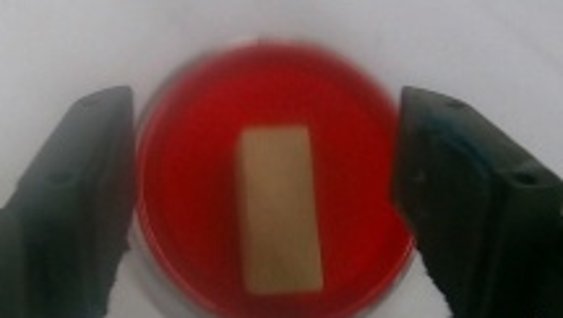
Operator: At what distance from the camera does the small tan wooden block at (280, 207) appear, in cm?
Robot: about 12.4 cm
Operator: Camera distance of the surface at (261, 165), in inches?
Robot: about 4.9 in
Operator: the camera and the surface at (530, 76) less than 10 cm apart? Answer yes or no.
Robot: no
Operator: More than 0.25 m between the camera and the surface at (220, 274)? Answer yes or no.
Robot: no
